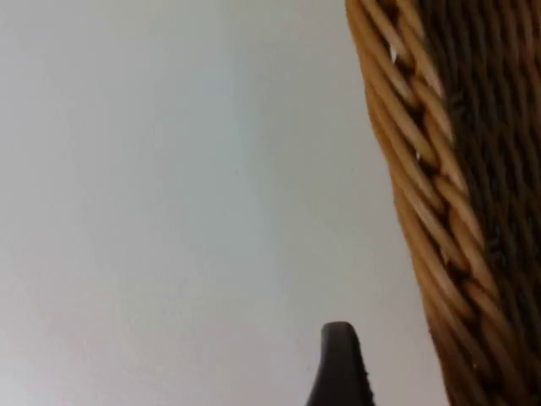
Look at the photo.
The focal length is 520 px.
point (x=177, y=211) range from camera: 182 millimeters
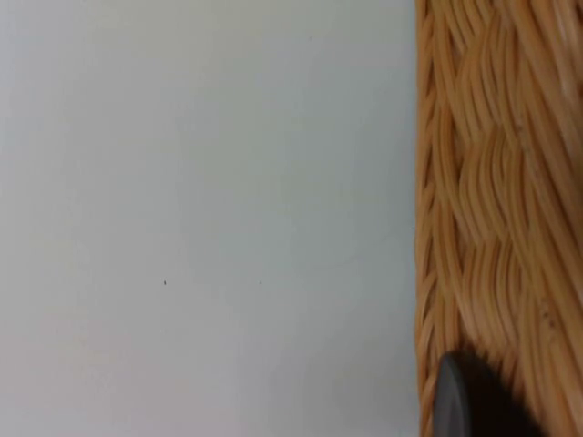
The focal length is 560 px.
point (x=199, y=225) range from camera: 202 millimeters
